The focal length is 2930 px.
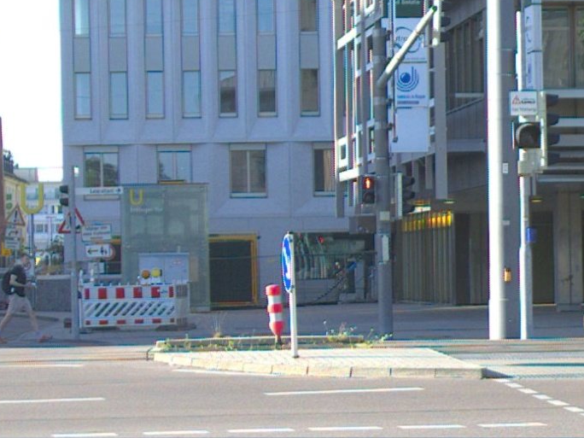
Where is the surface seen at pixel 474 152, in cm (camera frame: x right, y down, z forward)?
(416, -151, 6694)

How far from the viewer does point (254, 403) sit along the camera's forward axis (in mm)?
25649

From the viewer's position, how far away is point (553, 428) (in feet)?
75.0

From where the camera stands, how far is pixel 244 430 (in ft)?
74.6

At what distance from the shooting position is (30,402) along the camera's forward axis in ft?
85.6

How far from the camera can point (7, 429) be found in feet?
75.6

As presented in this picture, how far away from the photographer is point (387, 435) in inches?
867

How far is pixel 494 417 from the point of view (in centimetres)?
2382

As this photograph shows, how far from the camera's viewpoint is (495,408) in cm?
2476

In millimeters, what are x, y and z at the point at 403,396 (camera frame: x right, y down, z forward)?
(1003, 1590, 26295)

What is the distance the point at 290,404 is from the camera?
83.8ft
